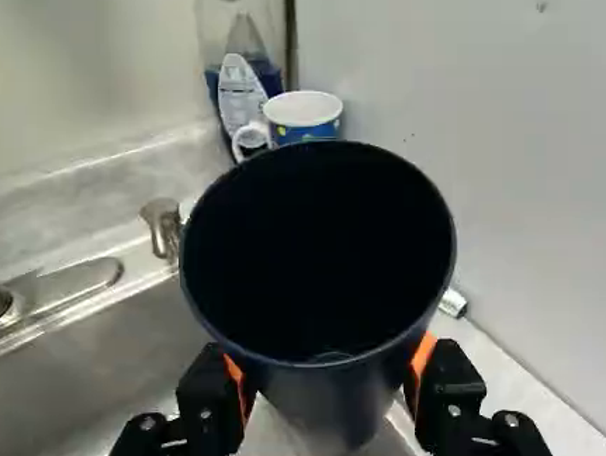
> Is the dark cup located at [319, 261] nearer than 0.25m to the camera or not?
Yes
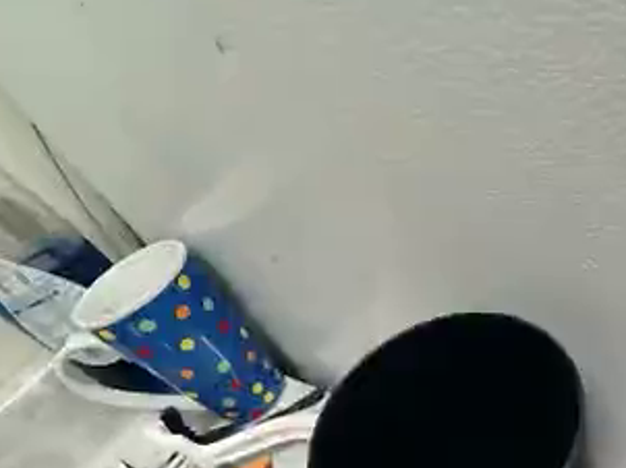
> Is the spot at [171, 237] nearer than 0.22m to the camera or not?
No
